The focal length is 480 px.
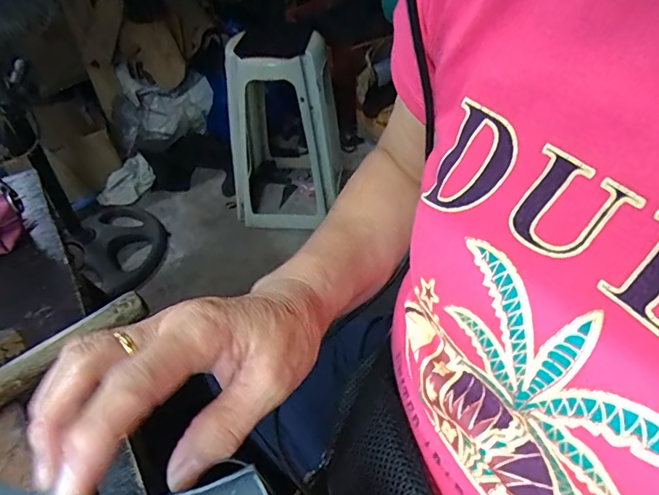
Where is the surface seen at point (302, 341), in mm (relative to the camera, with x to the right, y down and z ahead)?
(-14, 48, 247)

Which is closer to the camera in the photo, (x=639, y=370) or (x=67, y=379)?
(x=639, y=370)

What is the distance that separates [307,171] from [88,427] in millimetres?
1644

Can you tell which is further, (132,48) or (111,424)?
(132,48)

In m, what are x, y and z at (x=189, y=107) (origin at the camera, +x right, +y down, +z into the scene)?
(-0.511, -0.510, 1.754)

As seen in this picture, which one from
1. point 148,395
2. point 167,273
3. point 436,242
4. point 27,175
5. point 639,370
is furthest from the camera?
point 167,273

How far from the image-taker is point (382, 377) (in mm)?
325

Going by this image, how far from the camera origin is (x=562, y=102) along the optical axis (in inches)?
7.23

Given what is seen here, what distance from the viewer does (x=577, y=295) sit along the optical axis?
176 mm

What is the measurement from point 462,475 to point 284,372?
106mm

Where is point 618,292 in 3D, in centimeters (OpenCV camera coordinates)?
(10.0, 1.5, 16.7)

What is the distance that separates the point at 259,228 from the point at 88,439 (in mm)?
1410

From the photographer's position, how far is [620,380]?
160mm

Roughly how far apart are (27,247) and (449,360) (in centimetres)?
40.4

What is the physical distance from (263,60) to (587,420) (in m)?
1.199

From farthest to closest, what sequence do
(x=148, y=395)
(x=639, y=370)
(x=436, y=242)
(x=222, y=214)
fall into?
(x=222, y=214)
(x=436, y=242)
(x=148, y=395)
(x=639, y=370)

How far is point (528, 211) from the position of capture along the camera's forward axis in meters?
0.194

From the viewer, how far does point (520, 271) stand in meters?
0.193

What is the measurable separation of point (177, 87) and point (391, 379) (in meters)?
1.619

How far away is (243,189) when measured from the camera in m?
1.523

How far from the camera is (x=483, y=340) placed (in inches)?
8.13

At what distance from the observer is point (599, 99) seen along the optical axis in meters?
0.172

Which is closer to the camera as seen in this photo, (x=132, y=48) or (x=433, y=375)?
(x=433, y=375)
